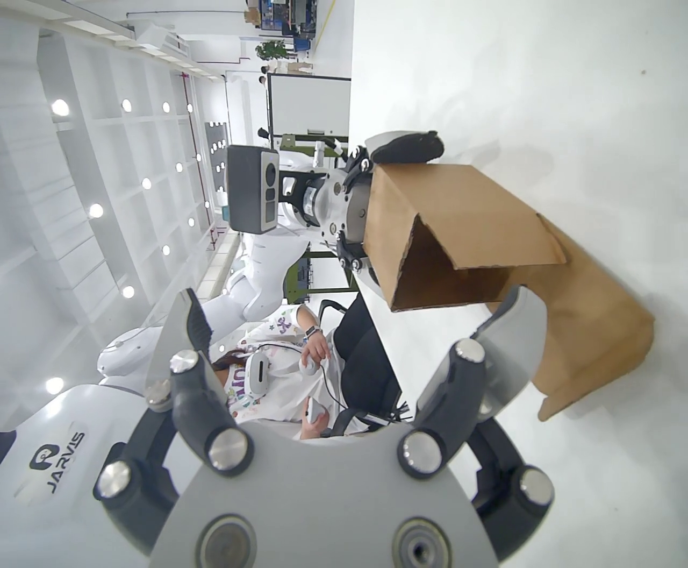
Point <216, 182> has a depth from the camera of 6.200 m.
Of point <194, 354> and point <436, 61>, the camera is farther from point <436, 61>.
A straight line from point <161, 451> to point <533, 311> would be 0.125 m long.
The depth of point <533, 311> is 0.083 m.
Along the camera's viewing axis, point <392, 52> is 0.330 m out.
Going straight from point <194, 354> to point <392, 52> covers 0.419 m.
